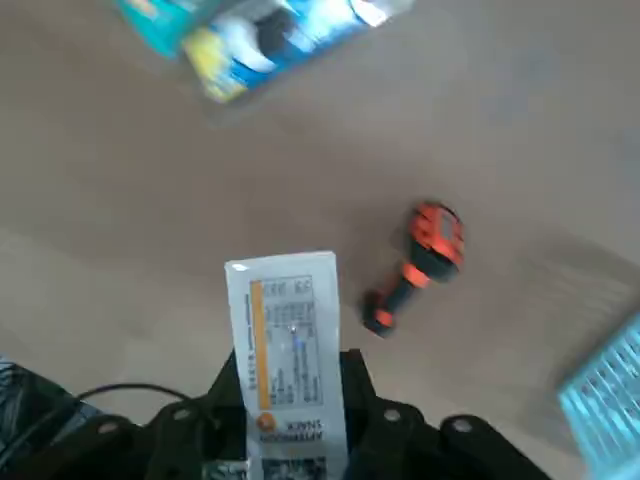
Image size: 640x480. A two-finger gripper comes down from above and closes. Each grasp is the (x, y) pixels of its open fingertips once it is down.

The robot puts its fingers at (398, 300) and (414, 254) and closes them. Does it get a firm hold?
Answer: No

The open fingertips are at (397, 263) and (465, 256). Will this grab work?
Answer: Yes

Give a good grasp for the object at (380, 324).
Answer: [[393, 255], [433, 286]]

